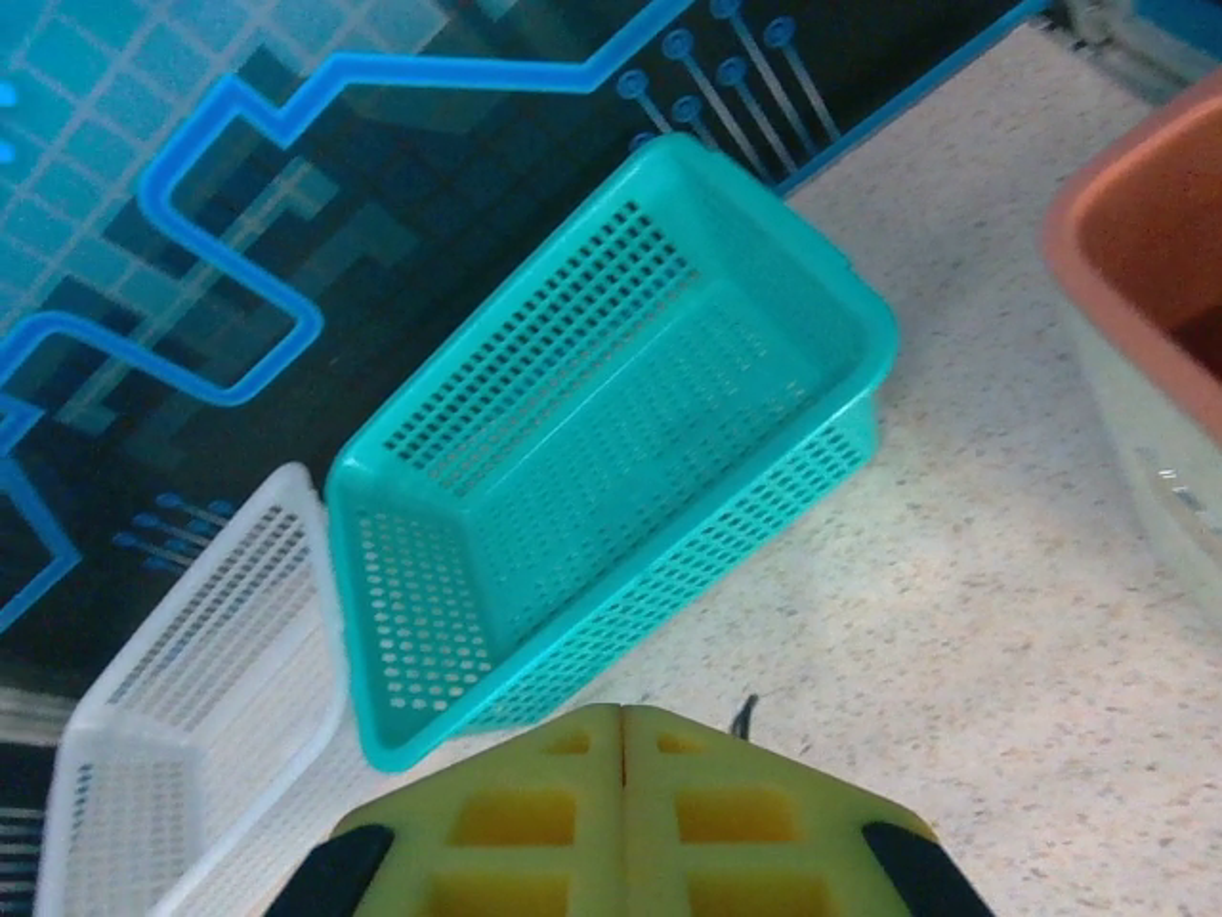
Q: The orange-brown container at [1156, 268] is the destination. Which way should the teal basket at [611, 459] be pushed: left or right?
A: right
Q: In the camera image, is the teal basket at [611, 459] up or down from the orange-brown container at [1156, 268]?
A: down
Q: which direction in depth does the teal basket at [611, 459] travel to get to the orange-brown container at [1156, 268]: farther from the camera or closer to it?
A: closer
